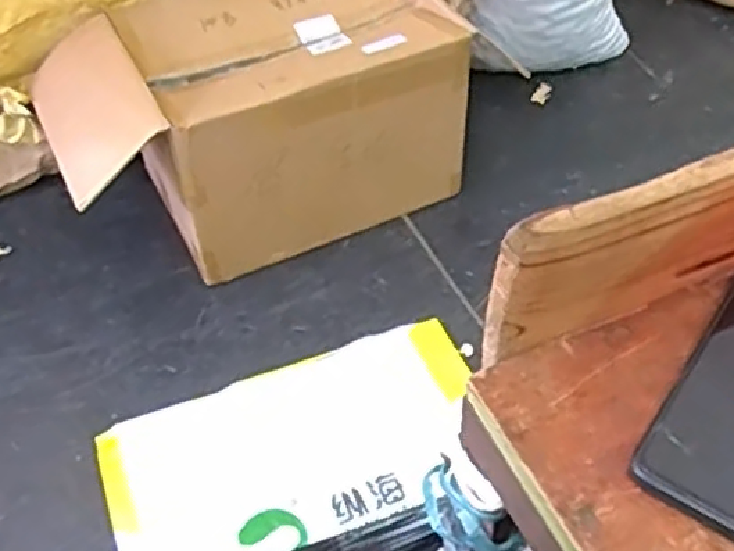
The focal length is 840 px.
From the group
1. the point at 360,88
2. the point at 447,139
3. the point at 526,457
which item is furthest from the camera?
the point at 447,139

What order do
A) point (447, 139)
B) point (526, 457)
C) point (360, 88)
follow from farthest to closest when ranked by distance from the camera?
point (447, 139) > point (360, 88) > point (526, 457)

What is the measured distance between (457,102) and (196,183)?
50.5 centimetres

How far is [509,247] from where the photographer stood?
381 millimetres

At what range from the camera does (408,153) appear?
1569 mm

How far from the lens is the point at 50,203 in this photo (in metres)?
1.773

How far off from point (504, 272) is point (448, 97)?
3.850 ft

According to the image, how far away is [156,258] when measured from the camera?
1.717 m

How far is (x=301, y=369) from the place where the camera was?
1427mm

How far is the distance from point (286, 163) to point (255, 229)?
0.466ft

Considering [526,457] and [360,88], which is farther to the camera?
[360,88]

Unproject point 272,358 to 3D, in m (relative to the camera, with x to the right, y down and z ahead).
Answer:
(-0.164, 0.144, 1.456)

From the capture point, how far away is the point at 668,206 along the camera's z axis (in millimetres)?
399

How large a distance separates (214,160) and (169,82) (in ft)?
0.692

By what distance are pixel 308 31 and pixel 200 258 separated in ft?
1.547

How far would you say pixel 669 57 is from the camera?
82.72 inches

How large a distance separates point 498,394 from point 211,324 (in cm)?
114.7

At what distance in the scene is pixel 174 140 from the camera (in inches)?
52.32

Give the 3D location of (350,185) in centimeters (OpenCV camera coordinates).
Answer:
(-3.1, -16.6, 154.1)

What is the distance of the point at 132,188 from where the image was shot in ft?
5.724

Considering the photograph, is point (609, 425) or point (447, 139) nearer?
point (609, 425)

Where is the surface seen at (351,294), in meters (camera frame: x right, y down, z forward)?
(-0.028, 0.036, 1.556)
